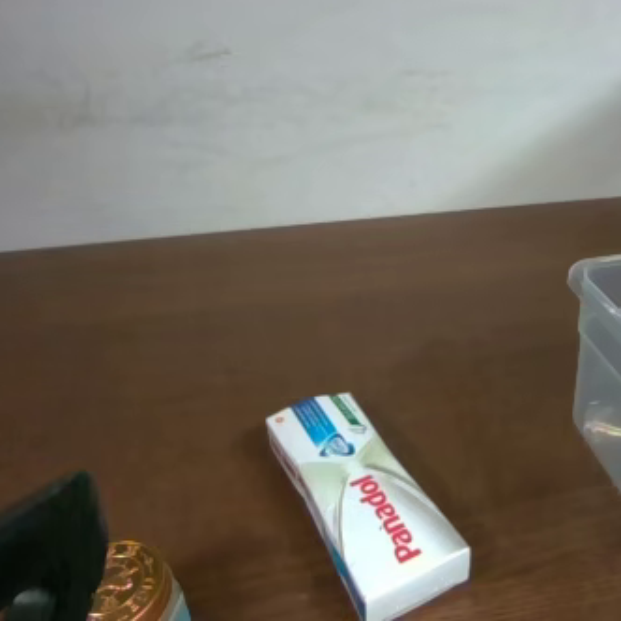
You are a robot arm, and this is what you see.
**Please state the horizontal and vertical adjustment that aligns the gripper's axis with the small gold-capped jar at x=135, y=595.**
left: 9.2 cm / down: 11.7 cm

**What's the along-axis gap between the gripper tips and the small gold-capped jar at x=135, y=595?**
7.0 cm

